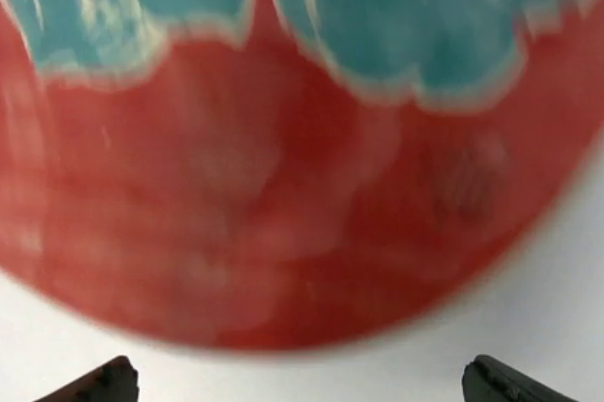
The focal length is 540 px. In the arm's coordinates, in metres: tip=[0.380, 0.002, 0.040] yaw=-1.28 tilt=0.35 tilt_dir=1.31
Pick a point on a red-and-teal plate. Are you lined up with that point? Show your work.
Red-and-teal plate: at (271, 197)
Spot straight below the gripper: (305, 348)
Offset right in the image: about -0.013 m
Offset up in the image: about 0.040 m
Image right, in the arm's axes = (cos(yaw), sin(yaw)) = (cos(-1.28), sin(-1.28)) = (0.287, -0.958)
Image up, in the arm's axes = (-sin(yaw), cos(yaw)) = (0.958, 0.287)
Move = offset right * image right + offset up * image up = -0.013 * (0.287, -0.958) + 0.040 * (0.958, 0.287) = (0.035, 0.024) m
Target = tip + move = (0.380, 0.002) + (0.035, 0.024) = (0.415, 0.026) m
Length of the move = sqrt(0.035^2 + 0.024^2) = 0.042 m
Lined up (within 0.02 m)? 0.042 >= 0.02, so no
